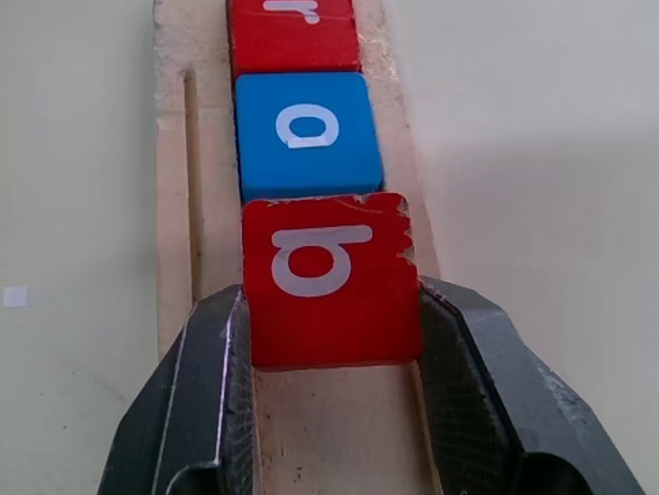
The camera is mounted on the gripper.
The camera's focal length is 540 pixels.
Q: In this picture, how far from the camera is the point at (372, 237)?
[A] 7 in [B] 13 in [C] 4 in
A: [C]
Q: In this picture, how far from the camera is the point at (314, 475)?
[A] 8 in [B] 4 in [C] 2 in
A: [B]
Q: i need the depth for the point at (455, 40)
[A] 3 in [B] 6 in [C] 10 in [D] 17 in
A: [B]
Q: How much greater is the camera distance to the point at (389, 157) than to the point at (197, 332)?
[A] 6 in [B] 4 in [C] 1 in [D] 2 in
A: [D]
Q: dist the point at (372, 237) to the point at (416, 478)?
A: 2 in
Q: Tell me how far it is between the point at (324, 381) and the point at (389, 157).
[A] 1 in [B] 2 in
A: [B]
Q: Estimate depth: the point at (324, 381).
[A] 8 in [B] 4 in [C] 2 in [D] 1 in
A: [B]
